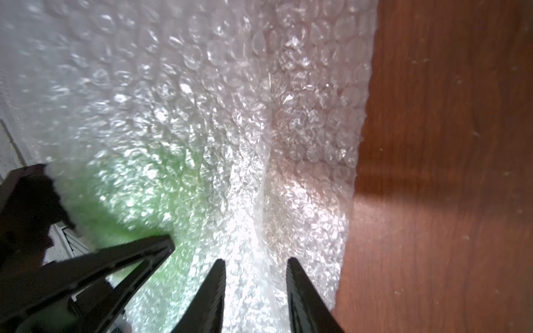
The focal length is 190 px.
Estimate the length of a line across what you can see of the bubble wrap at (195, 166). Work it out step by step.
True size ≈ 18.3 cm
Opposite edges: (48, 166), (356, 166)
Size in the image = 356 − 48 = 308 px
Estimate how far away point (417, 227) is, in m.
0.102
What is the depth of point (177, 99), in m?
0.096
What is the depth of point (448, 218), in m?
0.094
